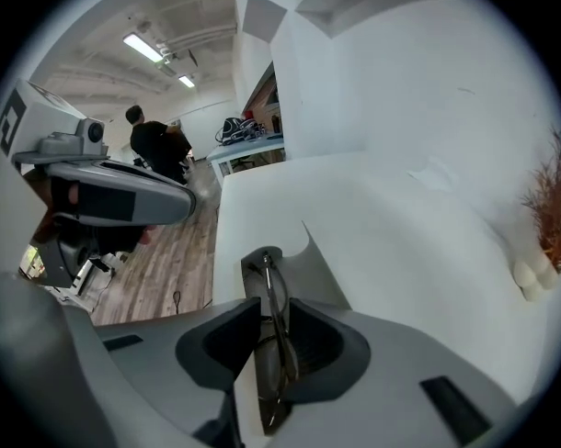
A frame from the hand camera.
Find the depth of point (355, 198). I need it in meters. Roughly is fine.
The camera is 0.25m from point (355, 198).
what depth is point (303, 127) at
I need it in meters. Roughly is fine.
Somewhere near 0.60m.
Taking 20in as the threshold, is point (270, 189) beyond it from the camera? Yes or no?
No
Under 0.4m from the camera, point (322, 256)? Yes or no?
Yes
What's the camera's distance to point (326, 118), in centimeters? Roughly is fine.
Its depth is about 58cm.
